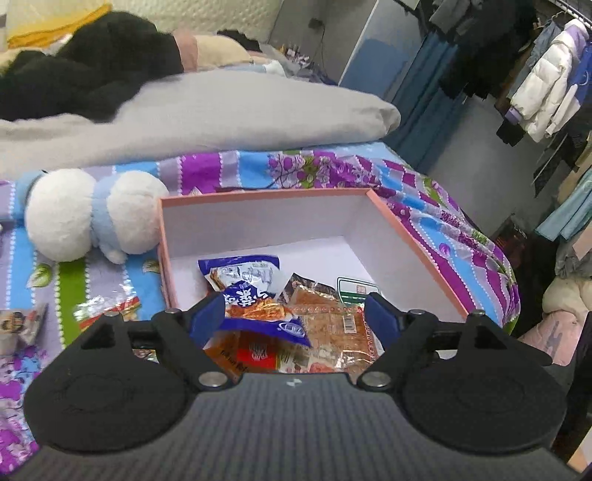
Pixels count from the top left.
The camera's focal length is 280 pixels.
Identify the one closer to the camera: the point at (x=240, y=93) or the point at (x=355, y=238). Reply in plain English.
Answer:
Of the point at (x=355, y=238) and the point at (x=240, y=93), the one nearer the lens is the point at (x=355, y=238).
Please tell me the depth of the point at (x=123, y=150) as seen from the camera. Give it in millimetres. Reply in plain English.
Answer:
The z-distance from the camera to the point at (x=123, y=150) is 408mm.
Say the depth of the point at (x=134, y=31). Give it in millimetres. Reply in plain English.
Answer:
The camera depth at the point at (x=134, y=31) is 507mm.
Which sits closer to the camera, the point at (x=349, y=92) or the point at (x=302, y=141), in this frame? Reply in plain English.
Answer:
Comparing the point at (x=349, y=92) and the point at (x=302, y=141), the smaller distance from the camera belongs to the point at (x=302, y=141).
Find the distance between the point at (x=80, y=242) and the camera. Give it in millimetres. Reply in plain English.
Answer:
The point at (x=80, y=242) sits 277mm from the camera.
